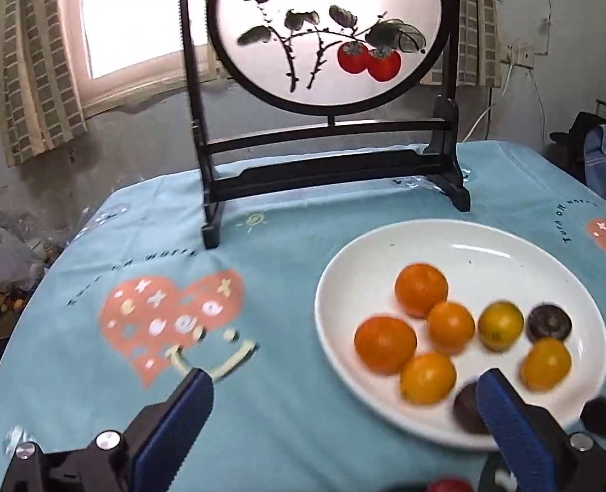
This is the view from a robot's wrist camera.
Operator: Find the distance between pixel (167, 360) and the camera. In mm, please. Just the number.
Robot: 258
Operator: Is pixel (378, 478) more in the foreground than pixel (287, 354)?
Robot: Yep
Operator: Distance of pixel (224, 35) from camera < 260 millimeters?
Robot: Nope
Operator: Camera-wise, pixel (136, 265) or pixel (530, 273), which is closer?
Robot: pixel (530, 273)
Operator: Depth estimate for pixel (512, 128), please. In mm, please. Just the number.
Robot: 1041
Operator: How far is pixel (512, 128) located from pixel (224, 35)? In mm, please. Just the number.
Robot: 1124
